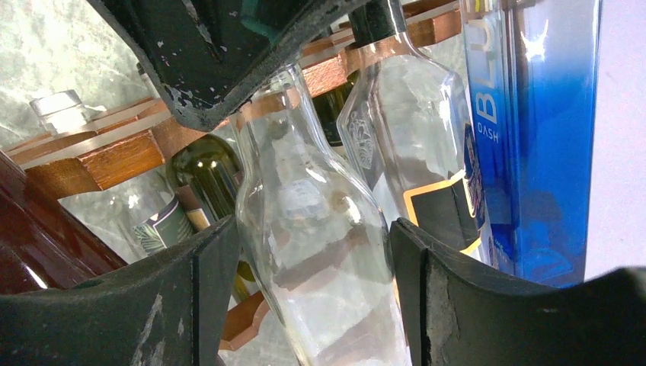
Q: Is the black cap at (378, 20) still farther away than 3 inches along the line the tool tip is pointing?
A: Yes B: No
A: A
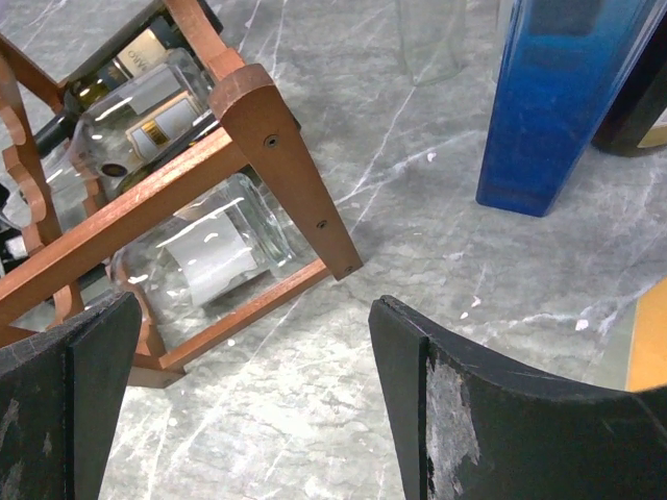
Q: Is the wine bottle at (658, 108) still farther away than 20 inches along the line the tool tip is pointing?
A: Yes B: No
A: B
